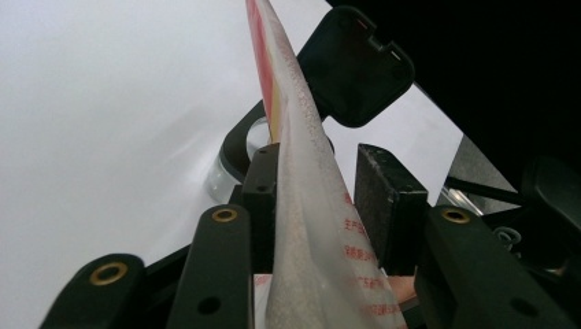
Q1. Where along the depth axis is point (166, 204), counting from the camera? Use millimetres.
A1. 248 millimetres.

Q2. What depth does the camera see point (158, 166) at? Use millimetres.
A2. 257 millimetres.

Q3. Point (113, 203) is how far from the camera? Use millimetres.
A3. 233 millimetres.

